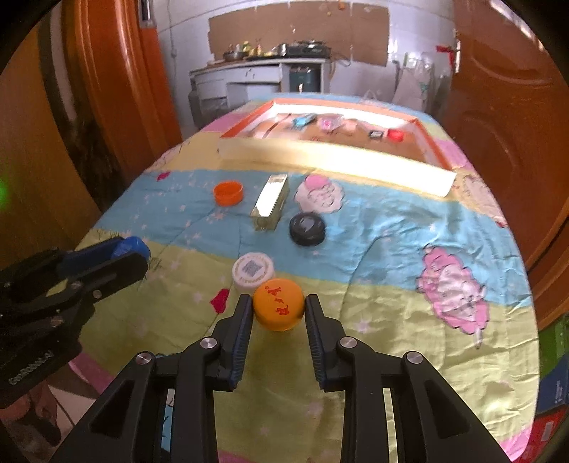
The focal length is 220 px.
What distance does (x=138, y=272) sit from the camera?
113 mm

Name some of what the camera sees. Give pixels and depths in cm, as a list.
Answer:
- yellow cap (278, 308): 11.5 cm
- white cap (253, 270): 14.8 cm

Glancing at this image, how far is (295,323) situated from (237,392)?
5.5cm

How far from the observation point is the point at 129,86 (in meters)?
0.207

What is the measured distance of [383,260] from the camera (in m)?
0.157

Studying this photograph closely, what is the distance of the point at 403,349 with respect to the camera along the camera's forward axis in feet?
0.365

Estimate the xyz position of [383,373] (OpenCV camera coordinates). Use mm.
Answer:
(38, 47, 64)

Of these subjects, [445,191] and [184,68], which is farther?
[184,68]

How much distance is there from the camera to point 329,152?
0.734 ft

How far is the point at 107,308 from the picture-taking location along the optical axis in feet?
0.463

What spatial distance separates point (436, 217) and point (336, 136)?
194mm

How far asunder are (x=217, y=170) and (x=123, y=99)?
0.665 feet

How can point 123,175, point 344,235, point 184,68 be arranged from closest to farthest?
point 344,235 < point 123,175 < point 184,68

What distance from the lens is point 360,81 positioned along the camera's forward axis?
1.497 metres

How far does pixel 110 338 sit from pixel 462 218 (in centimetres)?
35.7

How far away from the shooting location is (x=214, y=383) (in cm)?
6.6

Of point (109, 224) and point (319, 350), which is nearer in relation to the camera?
point (319, 350)

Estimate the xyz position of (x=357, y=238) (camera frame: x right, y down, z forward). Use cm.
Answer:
(6.4, -0.5, 17.4)
